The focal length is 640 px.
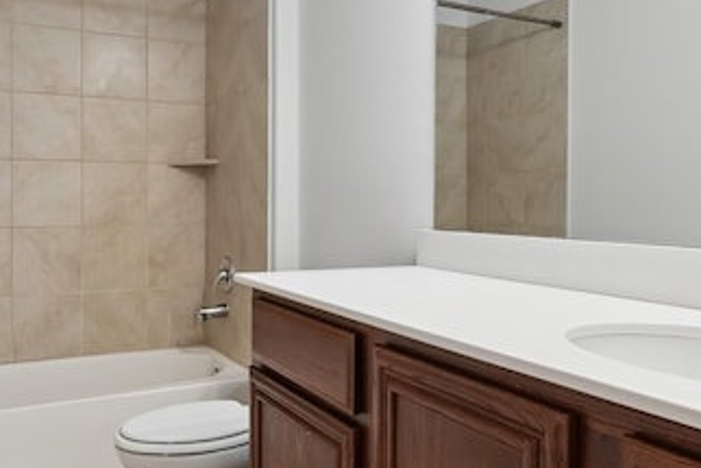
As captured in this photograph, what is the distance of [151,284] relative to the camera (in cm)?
300

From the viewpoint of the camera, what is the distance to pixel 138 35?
2870 mm

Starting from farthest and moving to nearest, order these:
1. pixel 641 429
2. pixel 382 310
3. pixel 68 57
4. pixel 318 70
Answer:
pixel 68 57
pixel 318 70
pixel 382 310
pixel 641 429

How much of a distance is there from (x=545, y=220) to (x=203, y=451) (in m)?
1.06

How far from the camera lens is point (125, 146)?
114 inches

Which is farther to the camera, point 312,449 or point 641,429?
point 312,449

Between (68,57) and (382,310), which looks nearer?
(382,310)

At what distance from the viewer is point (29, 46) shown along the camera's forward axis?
264 centimetres

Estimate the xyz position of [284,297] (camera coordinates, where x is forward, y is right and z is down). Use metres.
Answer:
(1.36, -0.15, 0.13)

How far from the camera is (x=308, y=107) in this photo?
7.66 feet

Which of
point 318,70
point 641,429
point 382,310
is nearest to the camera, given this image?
point 641,429

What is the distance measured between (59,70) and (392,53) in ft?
5.45

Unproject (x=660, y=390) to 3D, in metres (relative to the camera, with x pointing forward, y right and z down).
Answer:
(0.67, 0.29, 0.15)

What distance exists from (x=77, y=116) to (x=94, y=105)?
92 millimetres

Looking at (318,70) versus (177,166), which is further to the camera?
(177,166)

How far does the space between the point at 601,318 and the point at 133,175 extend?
2.38 m

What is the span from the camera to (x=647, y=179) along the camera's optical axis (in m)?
1.29

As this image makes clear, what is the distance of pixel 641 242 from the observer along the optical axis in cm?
129

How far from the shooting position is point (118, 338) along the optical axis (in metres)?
2.93

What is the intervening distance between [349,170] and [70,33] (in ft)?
5.11

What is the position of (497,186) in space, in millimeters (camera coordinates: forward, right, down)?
(1631, 355, -124)

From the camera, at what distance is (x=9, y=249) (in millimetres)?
2677

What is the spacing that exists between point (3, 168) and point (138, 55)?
0.79 metres
